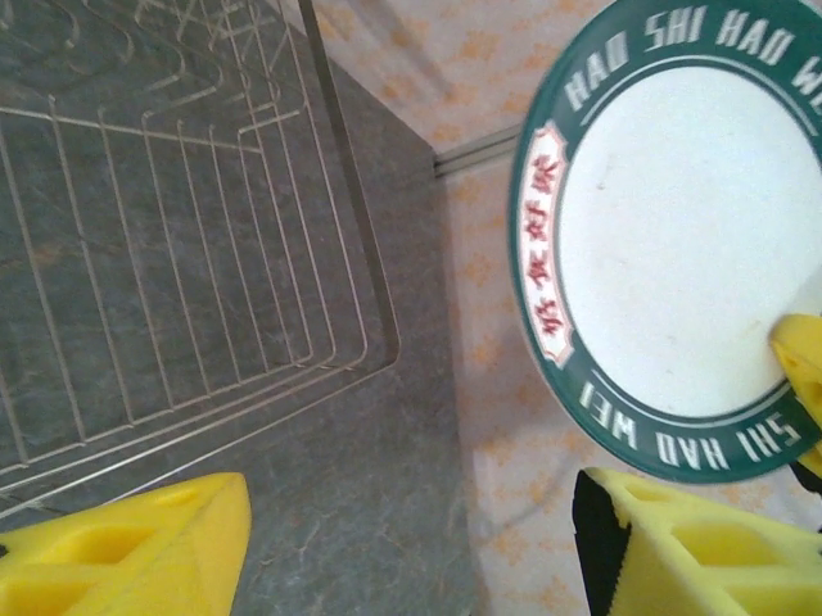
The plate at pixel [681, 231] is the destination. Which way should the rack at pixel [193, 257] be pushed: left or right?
Right

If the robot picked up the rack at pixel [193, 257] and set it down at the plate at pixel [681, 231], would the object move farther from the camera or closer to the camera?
Closer

